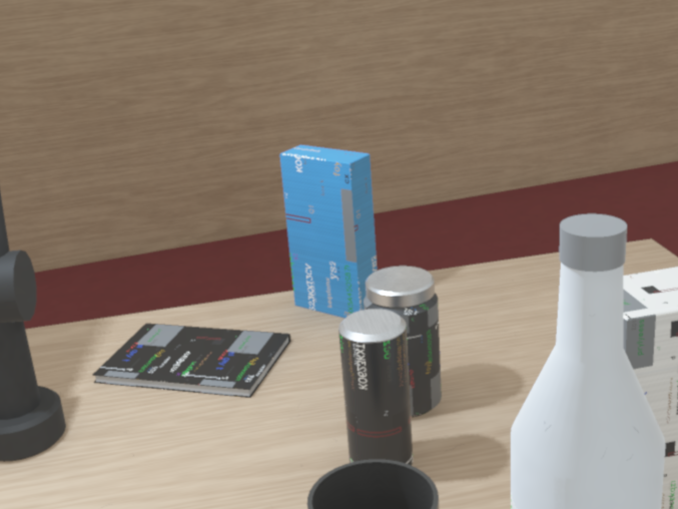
- What distance is the box seen at (x=328, y=227) from the camera at in inches?
- 39.9 in.
- how far the bottle seen at (x=587, y=419) from the book seen at (x=194, y=360)
In inches, please.
- 22.8 in.
- The bottle seen at (x=587, y=419) is how far from the camera in inches?
- 17.6 in.
- Which has the lower depth value, the can seen at (x=376, y=386) or pixel (x=586, y=313)?
- Pixel (x=586, y=313).
